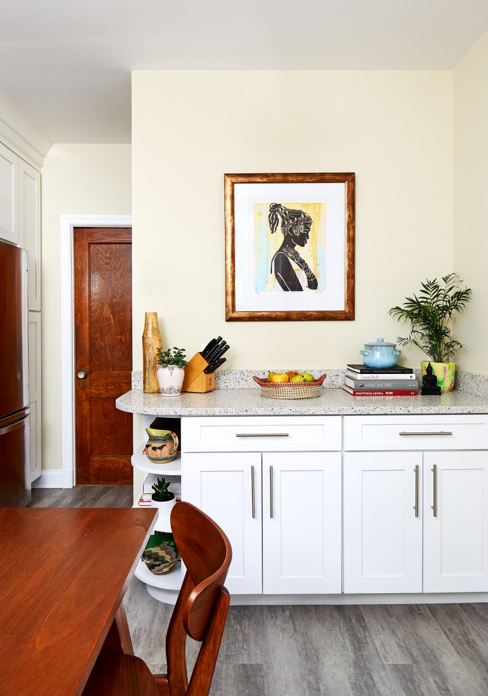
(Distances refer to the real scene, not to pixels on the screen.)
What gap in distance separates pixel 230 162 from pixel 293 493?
5.81 ft

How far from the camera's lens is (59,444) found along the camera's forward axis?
3.89 meters

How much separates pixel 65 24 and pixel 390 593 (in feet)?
9.71

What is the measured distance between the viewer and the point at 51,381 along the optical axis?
12.7 feet

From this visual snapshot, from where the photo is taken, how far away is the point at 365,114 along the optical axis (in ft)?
9.04

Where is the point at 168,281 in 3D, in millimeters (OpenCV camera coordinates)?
(-419, -366, 2766)

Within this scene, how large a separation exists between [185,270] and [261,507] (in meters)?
1.33

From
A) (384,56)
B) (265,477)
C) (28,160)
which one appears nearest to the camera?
(265,477)

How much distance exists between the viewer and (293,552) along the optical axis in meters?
2.16

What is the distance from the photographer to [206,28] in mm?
2359

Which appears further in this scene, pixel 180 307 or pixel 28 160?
pixel 28 160

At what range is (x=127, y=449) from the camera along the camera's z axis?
400 cm

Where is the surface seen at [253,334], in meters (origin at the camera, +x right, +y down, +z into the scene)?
(0.05, -0.07, 2.79)

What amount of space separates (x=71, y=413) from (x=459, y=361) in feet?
9.19

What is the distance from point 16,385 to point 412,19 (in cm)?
288

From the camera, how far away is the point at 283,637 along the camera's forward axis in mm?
2008

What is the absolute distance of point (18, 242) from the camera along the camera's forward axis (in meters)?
3.41

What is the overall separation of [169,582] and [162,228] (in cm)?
178

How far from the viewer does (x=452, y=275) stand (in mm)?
2770

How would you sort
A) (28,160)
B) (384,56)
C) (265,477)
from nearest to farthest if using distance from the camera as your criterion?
(265,477), (384,56), (28,160)

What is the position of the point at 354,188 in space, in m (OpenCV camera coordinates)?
(0.61, -0.88, 2.76)

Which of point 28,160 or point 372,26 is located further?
point 28,160
